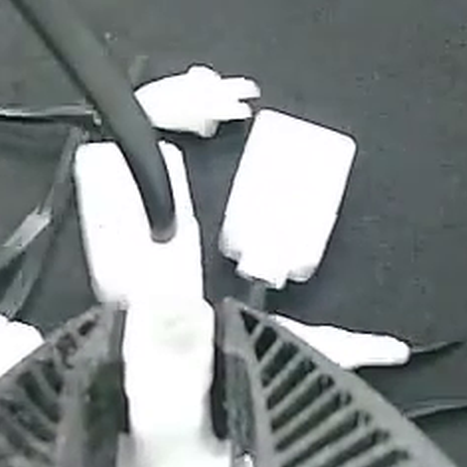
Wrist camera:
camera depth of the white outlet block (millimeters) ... 281
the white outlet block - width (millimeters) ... 35
